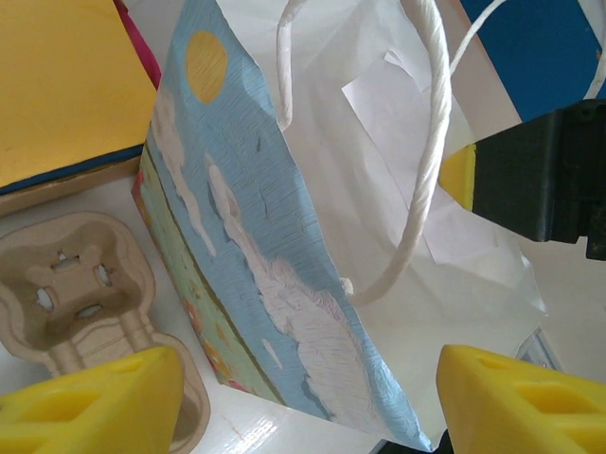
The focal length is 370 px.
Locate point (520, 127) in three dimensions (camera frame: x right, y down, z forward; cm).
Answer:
(9.9, -4.5, 16.8)

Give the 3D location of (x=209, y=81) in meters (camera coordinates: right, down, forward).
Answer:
(-0.041, -0.064, 0.163)

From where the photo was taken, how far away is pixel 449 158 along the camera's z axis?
20.4cm

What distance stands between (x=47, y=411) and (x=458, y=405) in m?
0.08

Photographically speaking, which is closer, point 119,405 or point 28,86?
point 119,405

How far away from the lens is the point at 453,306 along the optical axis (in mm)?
237

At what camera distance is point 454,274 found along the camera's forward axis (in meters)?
0.24

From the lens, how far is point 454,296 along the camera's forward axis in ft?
0.78

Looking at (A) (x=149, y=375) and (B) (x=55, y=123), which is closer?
(A) (x=149, y=375)

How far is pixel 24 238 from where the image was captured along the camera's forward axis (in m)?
0.27

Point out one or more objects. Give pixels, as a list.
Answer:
- white string handle [426,189]

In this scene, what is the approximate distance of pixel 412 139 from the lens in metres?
0.23

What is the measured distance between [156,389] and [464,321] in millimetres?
204

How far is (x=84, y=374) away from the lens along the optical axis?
76 millimetres

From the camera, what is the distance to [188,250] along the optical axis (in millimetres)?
253

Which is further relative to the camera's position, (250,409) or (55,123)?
(250,409)

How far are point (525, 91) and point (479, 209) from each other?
42.2cm

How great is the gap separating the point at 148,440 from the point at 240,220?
0.368 ft
